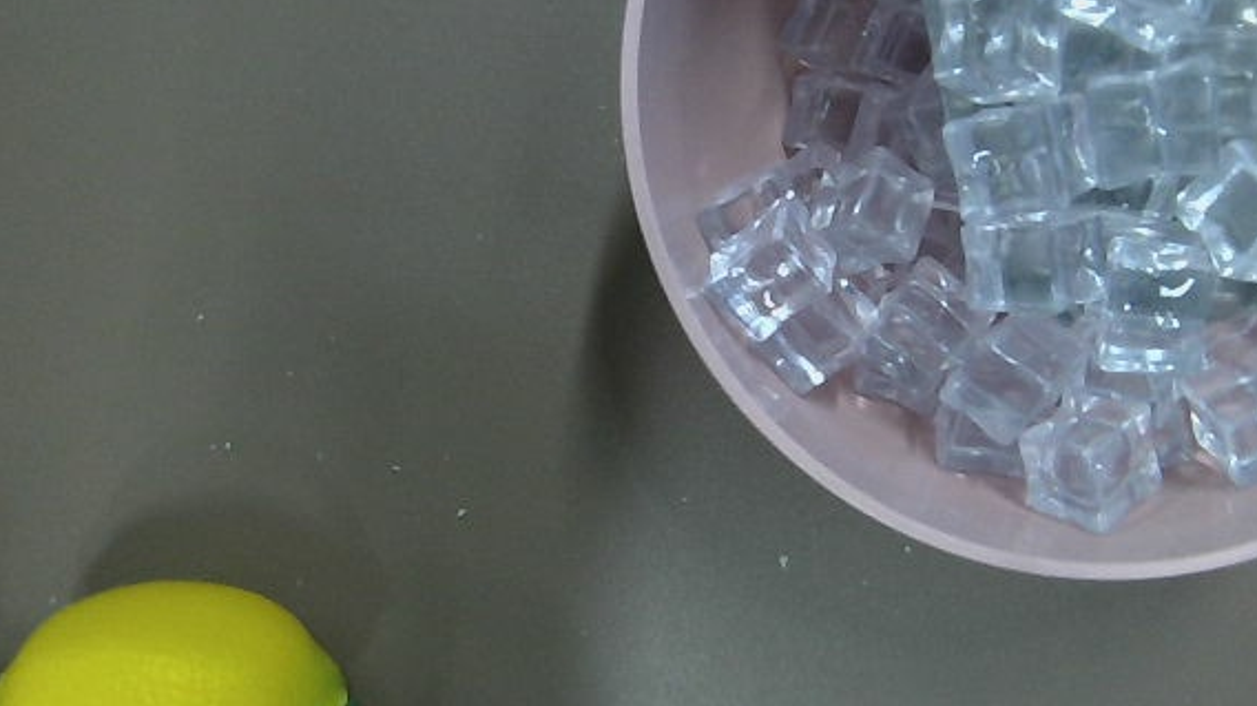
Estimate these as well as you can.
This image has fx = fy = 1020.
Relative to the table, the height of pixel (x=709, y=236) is 61 millimeters.
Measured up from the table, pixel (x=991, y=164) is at 82 millimeters.
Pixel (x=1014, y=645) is 0 millimeters above the table.
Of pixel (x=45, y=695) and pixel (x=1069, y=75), pixel (x=45, y=695) is lower.
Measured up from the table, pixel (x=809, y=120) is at 23 millimeters.
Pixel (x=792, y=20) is 25 millimeters above the table.
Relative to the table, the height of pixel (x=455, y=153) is 0 millimeters.
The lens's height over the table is 309 millimeters.
